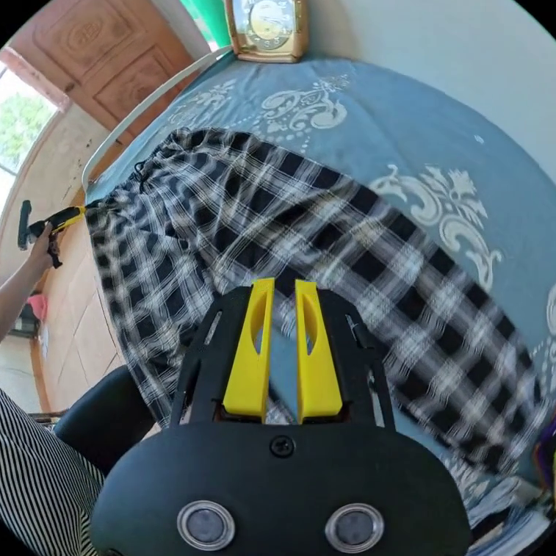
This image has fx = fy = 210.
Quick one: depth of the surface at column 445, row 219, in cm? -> 22.0
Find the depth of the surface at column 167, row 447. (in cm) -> 3.9
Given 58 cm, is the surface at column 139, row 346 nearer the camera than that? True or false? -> True.
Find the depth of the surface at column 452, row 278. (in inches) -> 8.0
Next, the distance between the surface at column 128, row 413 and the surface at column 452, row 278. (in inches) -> 21.9
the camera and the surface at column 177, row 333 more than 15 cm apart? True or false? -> True.
